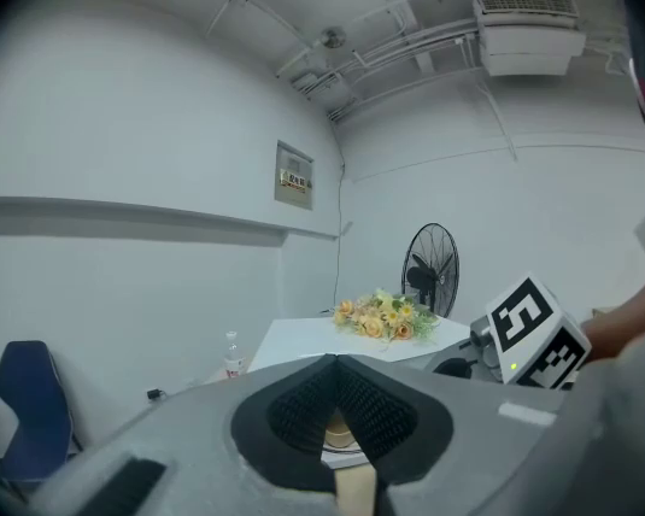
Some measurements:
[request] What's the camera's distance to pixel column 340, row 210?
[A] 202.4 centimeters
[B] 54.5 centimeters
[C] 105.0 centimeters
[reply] A
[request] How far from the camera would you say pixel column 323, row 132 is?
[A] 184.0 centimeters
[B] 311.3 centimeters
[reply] A
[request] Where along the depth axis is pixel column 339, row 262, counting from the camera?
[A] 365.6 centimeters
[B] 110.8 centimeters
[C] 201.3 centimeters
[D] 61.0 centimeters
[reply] C
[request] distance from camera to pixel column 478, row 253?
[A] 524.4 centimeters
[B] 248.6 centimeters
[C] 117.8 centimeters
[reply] C
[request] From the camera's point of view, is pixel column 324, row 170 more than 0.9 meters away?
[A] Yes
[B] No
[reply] A
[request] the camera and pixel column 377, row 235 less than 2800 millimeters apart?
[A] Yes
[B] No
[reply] A
